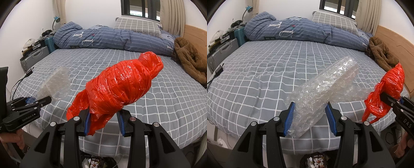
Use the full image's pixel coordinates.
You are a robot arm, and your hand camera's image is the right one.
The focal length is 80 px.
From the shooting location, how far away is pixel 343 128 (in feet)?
0.206

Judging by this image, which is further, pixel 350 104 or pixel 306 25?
pixel 306 25

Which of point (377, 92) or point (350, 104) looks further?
point (350, 104)

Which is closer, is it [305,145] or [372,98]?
[372,98]

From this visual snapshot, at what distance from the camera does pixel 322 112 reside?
0.100 m

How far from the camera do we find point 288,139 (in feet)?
0.520

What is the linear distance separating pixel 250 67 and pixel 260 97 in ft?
0.742

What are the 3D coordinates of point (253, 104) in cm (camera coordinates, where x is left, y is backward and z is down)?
(17.7, -19.9, 6.2)

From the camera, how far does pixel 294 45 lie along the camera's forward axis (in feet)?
2.044

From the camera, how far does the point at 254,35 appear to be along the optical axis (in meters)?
0.641

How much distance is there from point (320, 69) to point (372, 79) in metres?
0.356

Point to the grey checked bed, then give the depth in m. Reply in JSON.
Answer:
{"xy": [259, 77], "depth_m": 0.281}

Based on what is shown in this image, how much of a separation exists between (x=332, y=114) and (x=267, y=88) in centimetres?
24.0

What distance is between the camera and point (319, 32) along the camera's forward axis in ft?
2.161

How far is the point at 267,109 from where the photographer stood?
19.5cm

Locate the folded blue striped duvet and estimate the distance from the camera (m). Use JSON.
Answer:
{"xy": [297, 32], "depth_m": 0.657}

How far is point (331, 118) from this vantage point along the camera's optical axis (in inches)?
3.09

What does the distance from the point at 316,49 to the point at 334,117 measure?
0.603 metres

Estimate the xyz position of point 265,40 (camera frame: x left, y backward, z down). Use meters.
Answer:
(0.501, -0.706, -0.507)
